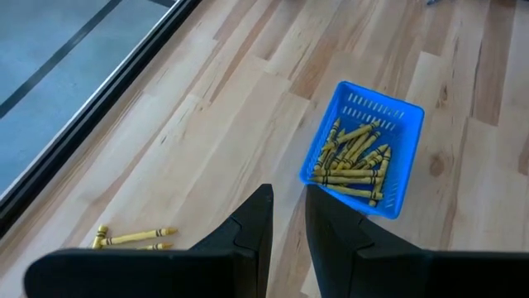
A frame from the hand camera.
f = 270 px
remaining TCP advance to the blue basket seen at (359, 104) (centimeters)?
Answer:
27.3 centimeters or so.
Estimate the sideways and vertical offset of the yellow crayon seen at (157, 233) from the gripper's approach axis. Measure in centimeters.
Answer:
Move 14.5 centimeters to the left and 15.2 centimeters down.
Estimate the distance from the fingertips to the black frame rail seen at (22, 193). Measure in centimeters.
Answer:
Something like 40.5 centimeters.
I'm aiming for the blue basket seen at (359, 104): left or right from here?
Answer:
right
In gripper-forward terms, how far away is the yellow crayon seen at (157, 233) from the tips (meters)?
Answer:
Looks like 0.178 meters.
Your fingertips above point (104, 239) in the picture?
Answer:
Yes.
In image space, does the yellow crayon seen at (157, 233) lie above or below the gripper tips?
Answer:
In the picture, the yellow crayon seen at (157, 233) is below the gripper tips.
